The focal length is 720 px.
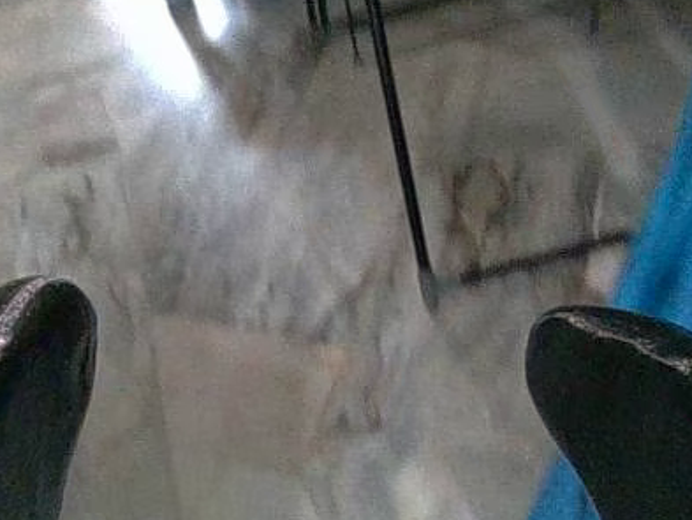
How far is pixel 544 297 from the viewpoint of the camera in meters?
1.039

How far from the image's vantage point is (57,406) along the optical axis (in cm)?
8.0

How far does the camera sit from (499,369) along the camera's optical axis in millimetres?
979

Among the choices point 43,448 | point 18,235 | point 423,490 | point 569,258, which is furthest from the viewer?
point 18,235

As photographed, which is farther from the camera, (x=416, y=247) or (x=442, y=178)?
(x=442, y=178)

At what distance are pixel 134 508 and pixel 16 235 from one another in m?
0.640

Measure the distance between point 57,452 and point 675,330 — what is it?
2.89 inches

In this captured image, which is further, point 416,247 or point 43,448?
point 416,247

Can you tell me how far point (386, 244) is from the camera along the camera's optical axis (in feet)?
3.805

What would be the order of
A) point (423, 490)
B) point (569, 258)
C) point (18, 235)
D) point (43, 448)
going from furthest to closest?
point (18, 235) > point (569, 258) > point (423, 490) > point (43, 448)

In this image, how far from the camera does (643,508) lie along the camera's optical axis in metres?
0.080

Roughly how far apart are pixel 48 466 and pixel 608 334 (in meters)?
0.067

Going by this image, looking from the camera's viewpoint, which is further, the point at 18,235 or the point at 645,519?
the point at 18,235

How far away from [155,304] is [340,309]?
303mm

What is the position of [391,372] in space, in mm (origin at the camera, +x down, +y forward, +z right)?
(158, 995, 62)

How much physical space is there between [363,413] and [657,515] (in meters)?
0.896

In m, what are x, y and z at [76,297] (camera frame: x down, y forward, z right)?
(0.005, 0.092, -0.036)

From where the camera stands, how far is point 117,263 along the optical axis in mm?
1204

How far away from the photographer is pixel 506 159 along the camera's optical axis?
4.002ft

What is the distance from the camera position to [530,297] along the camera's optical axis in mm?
1043

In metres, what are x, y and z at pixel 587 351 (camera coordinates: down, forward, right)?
(0.012, 0.091, 0.030)

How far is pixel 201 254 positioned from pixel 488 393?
1.727 ft

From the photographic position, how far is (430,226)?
1151 millimetres
